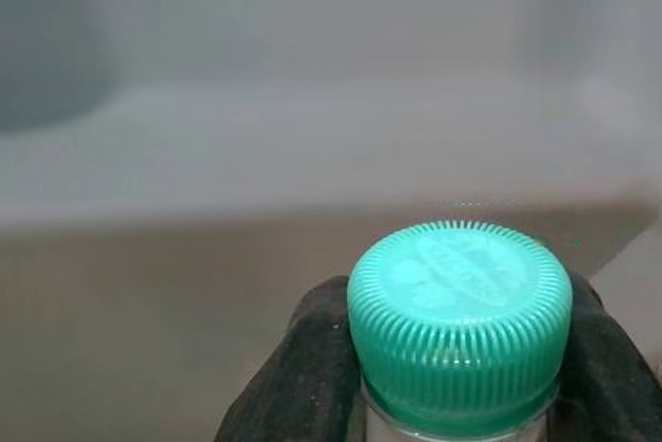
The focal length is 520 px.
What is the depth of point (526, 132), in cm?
17.4
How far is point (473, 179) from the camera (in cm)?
15.8
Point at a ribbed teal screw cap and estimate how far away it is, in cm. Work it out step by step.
Position in the image: (459, 305)
Edges: (351, 330), (568, 330)
Span in the image = 568 − 351 = 217 px
True span ≈ 2.8 cm
Distance from the camera = focal length × true span / span in the image = 520 × 2.8 / 217 = 6.7 cm
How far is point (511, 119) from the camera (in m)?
0.18
